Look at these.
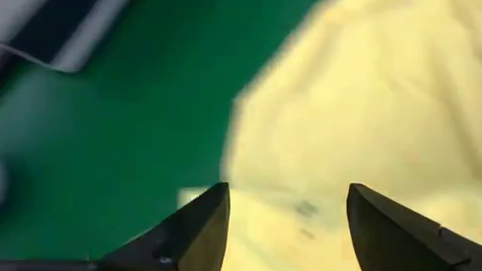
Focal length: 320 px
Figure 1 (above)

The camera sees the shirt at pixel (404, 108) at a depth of 242mm.
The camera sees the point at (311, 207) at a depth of 241mm.
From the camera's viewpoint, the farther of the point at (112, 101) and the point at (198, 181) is the point at (112, 101).
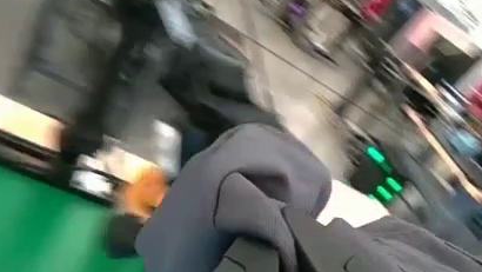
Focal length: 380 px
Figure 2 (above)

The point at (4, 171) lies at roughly 691mm from the camera.
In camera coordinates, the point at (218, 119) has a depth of 368mm.
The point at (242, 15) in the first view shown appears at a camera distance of 324mm.
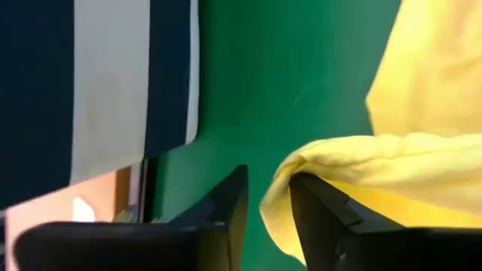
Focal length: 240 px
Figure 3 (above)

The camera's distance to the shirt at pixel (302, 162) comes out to 98mm.
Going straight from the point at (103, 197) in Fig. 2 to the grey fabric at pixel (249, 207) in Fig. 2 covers 716mm.
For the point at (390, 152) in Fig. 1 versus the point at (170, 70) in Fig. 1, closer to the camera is the point at (390, 152) in Fig. 1.
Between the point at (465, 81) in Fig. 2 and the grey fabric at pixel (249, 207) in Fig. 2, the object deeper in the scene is the point at (465, 81) in Fig. 2.
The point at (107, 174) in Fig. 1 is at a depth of 303mm.
